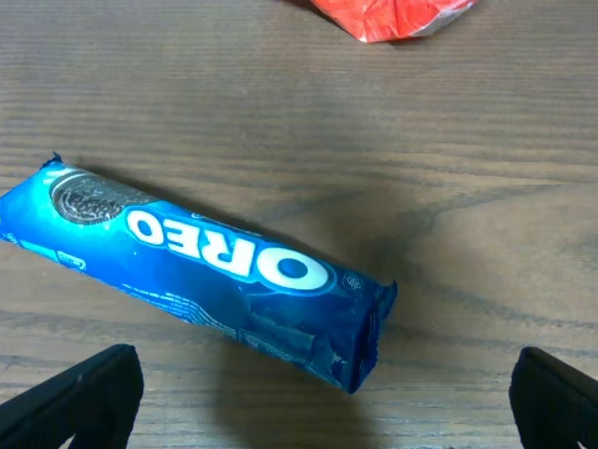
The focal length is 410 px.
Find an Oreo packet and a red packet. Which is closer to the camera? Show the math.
Oreo packet: pixel (297, 306), depth ≈ 15.8 cm
Red packet: pixel (379, 20), depth ≈ 23.8 cm
Compare the depths: 15.8 < 23.8
Closer to the camera: Oreo packet
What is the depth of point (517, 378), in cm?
9.3
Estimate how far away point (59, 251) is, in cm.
17.4
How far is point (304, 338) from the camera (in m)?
0.15
